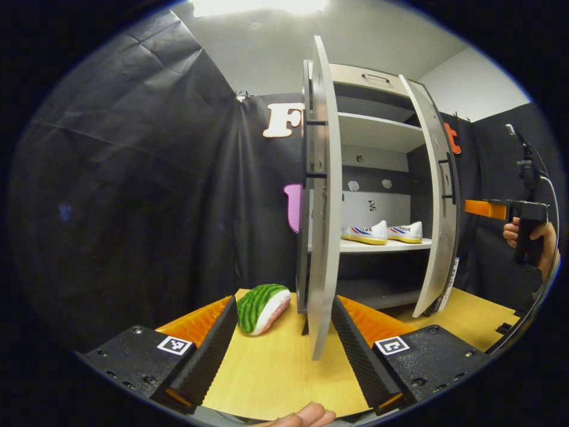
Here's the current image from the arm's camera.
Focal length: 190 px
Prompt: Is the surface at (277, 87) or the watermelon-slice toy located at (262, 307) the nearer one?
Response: the watermelon-slice toy located at (262, 307)

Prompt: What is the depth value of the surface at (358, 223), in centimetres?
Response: Maybe 76.2 cm.

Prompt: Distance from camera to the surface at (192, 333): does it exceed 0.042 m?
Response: Yep

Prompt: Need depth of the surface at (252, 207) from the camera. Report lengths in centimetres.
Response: Maybe 101.8 cm.

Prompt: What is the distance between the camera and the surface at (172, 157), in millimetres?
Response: Depth: 537 mm.

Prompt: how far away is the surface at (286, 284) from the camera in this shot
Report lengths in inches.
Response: I'd say 40.0 in.

